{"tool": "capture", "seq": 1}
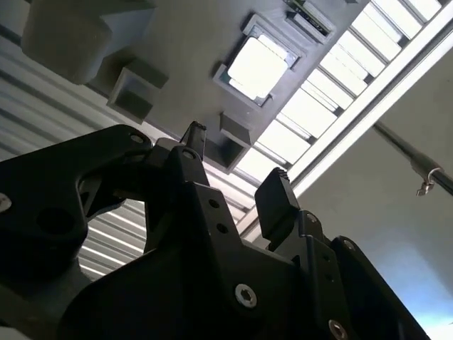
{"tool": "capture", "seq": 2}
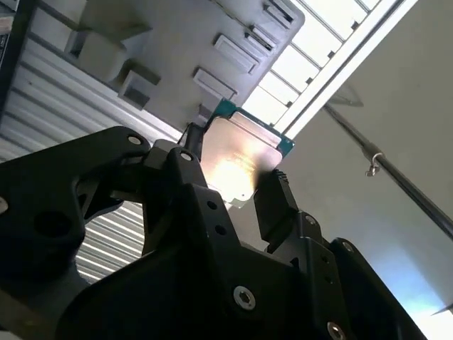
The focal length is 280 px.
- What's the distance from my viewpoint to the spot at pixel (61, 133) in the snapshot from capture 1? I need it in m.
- 0.297m from the camera.
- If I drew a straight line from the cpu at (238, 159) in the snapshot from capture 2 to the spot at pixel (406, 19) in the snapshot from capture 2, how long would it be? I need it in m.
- About 1.298m.
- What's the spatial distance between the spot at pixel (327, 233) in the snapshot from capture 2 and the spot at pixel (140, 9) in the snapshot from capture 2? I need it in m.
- I'd say 1.610m.
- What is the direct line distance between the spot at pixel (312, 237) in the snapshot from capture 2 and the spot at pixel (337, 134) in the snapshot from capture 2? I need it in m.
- About 1.328m apart.
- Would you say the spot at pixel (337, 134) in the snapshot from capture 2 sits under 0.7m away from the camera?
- no
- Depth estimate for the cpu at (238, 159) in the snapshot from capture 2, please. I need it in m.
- Its depth is about 0.146m.
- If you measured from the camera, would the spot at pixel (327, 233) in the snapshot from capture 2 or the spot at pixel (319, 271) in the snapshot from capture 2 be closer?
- The spot at pixel (319, 271) in the snapshot from capture 2 is the nearer one.
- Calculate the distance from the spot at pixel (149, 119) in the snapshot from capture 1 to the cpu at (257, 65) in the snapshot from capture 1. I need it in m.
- Close to 0.119m.
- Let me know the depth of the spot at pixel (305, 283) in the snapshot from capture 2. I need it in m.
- It's roughly 0.079m from the lens.
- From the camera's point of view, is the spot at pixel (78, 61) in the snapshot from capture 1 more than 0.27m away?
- no
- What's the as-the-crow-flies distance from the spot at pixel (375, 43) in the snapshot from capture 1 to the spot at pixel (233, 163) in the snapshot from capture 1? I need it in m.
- Just about 0.169m.
